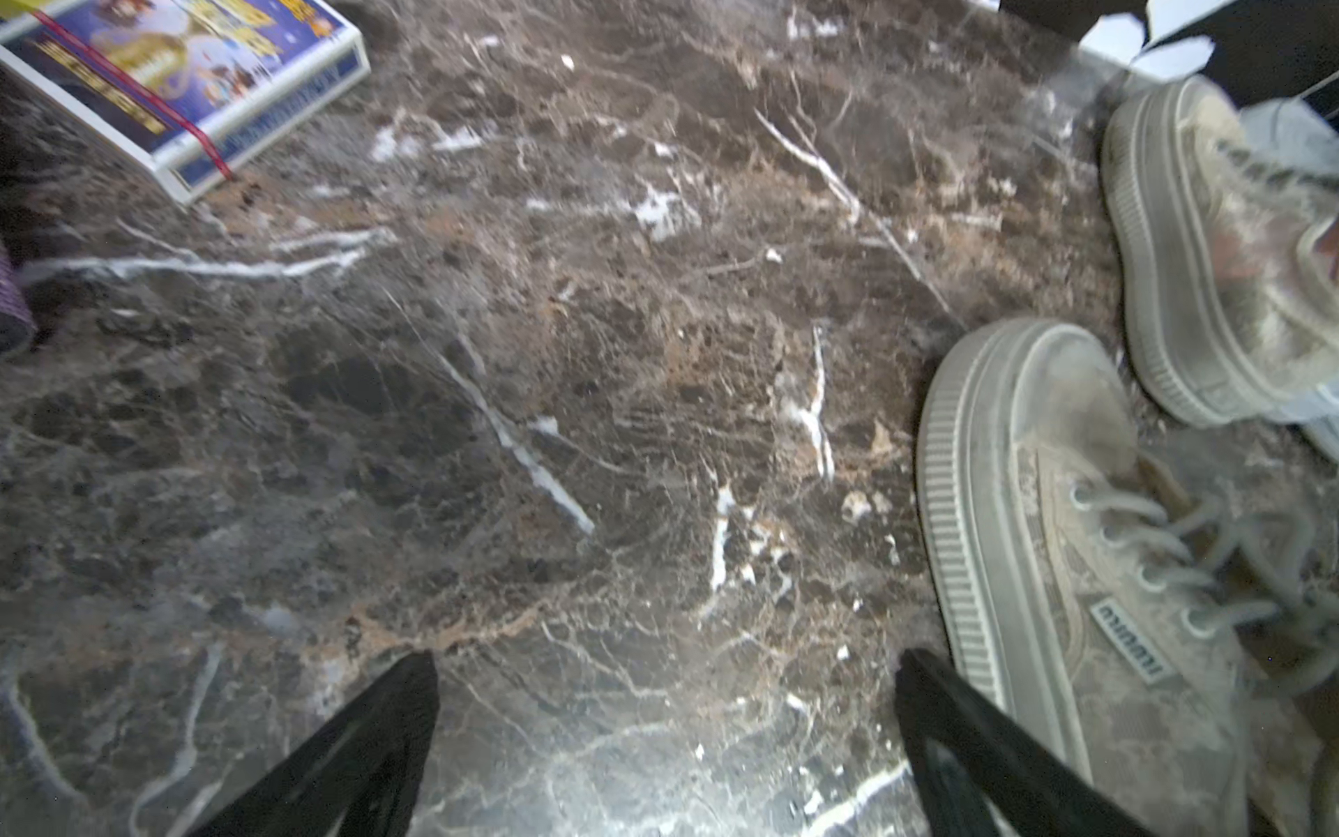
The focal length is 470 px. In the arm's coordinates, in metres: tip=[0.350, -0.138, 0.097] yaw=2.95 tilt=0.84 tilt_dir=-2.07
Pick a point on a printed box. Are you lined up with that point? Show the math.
Printed box: pixel (182, 79)
Spot straight below the gripper: (586, 629)
Offset right in the image ≈ -0.147 m
Offset up in the image ≈ 0.165 m
Image right, in the arm's axes = (cos(yaw), sin(yaw)) = (cos(2.95), sin(2.95)) = (-0.982, 0.190)
Image up, in the arm's axes = (-sin(yaw), cos(yaw)) = (-0.190, -0.982)
Move = offset right * image right + offset up * image up = -0.147 * (-0.982, 0.190) + 0.165 * (-0.190, -0.982) = (0.113, -0.190) m
Target = tip + move = (0.350, -0.138) + (0.113, -0.190) = (0.463, -0.328) m
Distance to move = sqrt(0.113^2 + (-0.190)^2) = 0.221 m
Lined up (within 0.02 m)? 0.221 >= 0.02, so no
